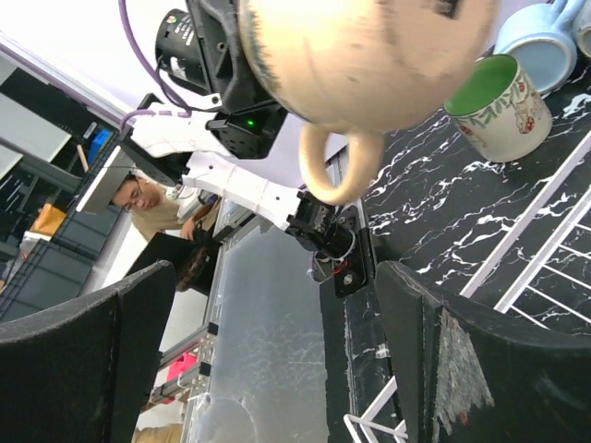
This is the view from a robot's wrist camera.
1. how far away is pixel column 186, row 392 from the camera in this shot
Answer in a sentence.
The z-distance from the camera to pixel column 186, row 392 is 94.3 cm.
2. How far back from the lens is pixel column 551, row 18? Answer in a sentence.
The camera is separated from pixel column 551, row 18 by 47.2 cm.
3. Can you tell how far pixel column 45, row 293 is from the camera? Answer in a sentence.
Measured from the camera, pixel column 45, row 293 is 203.8 cm away.
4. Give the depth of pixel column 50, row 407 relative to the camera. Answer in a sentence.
The camera is separated from pixel column 50, row 407 by 7.0 cm.
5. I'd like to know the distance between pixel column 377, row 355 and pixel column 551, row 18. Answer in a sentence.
A straight line from pixel column 377, row 355 to pixel column 551, row 18 would be 51.2 cm long.
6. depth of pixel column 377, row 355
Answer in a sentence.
The distance from the camera to pixel column 377, row 355 is 52.6 cm.
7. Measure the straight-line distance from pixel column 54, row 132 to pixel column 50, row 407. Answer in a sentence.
Measured point to point, pixel column 54, row 132 and pixel column 50, row 407 are 367.2 cm apart.
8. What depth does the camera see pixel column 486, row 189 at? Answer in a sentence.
The z-distance from the camera to pixel column 486, row 189 is 52.4 cm.
